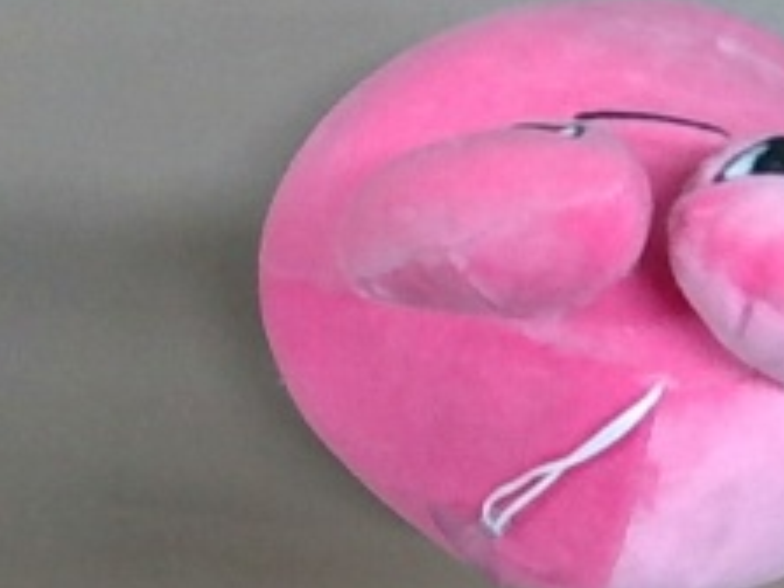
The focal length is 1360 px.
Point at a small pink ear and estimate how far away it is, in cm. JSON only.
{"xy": [519, 222], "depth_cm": 22.8}
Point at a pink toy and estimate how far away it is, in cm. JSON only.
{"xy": [628, 376], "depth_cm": 27.5}
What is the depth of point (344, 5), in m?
0.399
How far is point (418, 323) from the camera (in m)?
0.290
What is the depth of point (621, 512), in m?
0.292
